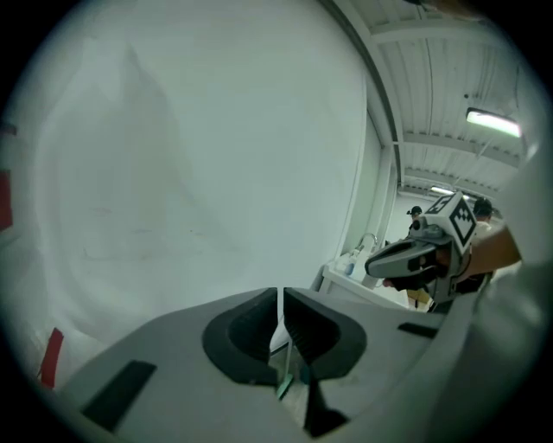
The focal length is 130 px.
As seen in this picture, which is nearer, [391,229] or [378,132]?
[378,132]

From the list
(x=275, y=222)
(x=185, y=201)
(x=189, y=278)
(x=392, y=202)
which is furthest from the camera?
(x=392, y=202)

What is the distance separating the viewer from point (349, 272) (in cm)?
72.8

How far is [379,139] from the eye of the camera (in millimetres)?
1759

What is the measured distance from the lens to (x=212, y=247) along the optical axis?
334mm

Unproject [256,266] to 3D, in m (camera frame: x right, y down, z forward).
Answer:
(-0.083, 0.164, 0.453)

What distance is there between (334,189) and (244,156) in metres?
0.510

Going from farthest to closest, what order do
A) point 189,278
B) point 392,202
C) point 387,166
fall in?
point 392,202 > point 387,166 > point 189,278

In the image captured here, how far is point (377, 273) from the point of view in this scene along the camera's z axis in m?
0.153

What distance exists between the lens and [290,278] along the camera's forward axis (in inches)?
24.08

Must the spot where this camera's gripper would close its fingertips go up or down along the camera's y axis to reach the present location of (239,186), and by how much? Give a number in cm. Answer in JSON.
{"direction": "up", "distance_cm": 14.7}

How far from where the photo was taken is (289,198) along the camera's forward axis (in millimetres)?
466

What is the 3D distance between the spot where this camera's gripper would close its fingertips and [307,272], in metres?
0.650

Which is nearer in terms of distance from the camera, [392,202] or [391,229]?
[392,202]

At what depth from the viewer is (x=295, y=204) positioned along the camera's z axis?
0.496 metres

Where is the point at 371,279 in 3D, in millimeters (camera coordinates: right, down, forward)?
(528, 338, 614)

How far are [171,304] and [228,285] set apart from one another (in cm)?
19.2

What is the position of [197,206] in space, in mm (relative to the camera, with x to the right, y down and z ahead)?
(-198, -35, 285)

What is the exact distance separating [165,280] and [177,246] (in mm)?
110

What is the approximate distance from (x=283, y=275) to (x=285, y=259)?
90 millimetres

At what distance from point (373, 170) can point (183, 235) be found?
2.323 m

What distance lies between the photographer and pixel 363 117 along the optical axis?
733mm

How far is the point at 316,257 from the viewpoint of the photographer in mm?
711

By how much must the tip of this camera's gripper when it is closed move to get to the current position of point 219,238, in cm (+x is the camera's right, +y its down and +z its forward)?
(-17.3, -0.4, 23.3)

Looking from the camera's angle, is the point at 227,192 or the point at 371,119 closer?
the point at 227,192

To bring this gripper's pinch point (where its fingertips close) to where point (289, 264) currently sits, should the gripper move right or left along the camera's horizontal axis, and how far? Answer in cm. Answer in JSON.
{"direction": "right", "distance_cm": 4.1}

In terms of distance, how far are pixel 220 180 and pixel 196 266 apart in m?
0.245
